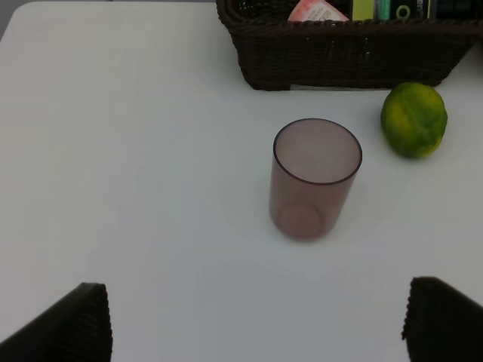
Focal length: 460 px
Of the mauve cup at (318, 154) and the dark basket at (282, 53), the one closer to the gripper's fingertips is the mauve cup.
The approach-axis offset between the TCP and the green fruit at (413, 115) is 31.9 cm.
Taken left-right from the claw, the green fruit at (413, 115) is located 15.6 cm to the right.
